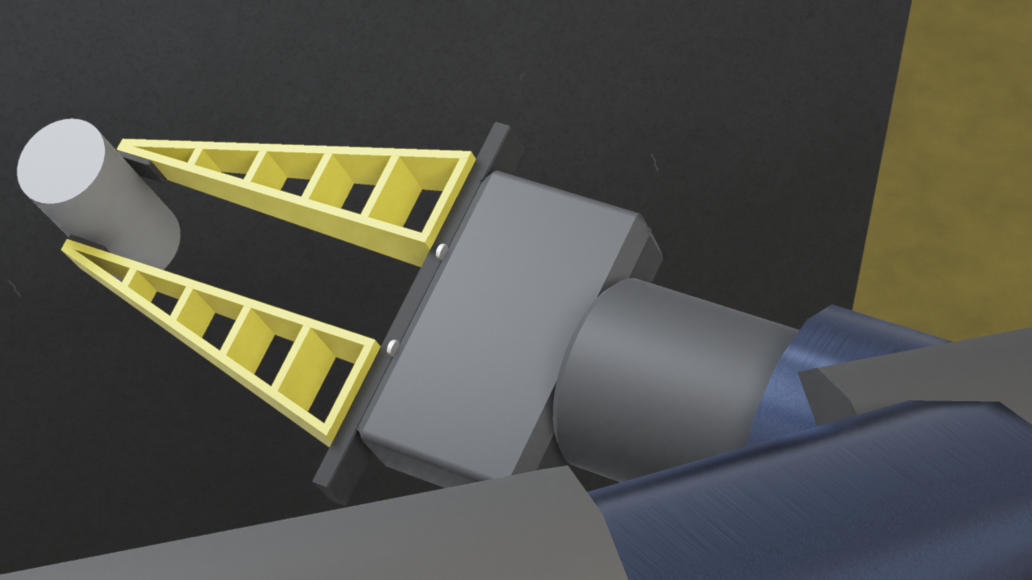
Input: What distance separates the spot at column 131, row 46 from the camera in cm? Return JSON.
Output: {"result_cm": 115.6}
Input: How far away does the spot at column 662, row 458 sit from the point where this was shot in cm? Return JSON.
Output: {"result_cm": 71.6}
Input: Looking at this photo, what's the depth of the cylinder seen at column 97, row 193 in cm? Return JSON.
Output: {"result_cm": 80.8}
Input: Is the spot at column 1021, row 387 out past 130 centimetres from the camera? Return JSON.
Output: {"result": false}
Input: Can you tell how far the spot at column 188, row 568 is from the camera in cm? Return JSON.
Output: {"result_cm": 46.5}
